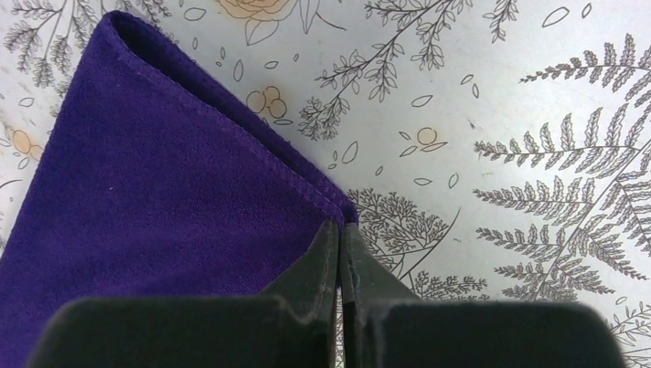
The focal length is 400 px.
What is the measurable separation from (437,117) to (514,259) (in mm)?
72

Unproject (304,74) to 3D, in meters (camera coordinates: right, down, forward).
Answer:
(-0.008, -0.044, 0.158)

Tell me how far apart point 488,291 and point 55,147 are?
8.59 inches

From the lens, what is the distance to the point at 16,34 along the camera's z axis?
0.613ft

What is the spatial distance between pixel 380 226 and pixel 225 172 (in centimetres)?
7.2

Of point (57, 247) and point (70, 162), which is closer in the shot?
point (70, 162)

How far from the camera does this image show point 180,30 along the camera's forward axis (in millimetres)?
165

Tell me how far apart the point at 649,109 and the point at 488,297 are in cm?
9.8

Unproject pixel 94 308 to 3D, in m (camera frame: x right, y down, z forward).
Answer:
(-0.020, 0.011, 0.035)

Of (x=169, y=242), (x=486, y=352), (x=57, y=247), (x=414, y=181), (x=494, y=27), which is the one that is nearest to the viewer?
(x=486, y=352)

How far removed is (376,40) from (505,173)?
0.072 meters

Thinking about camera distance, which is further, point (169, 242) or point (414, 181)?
point (169, 242)

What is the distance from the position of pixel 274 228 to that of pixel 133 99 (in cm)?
8.5

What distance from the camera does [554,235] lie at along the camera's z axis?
0.158 meters

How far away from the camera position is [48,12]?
0.178 meters

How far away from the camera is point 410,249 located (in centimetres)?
17.7

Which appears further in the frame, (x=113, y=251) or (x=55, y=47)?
(x=113, y=251)

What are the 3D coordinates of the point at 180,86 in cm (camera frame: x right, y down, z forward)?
(-6.1, -4.1, 17.0)

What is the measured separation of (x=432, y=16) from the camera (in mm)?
138

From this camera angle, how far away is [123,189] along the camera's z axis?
194 mm

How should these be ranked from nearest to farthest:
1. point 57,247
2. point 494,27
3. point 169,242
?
point 494,27 < point 169,242 < point 57,247

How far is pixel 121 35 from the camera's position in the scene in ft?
0.560

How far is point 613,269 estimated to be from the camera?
15.7cm
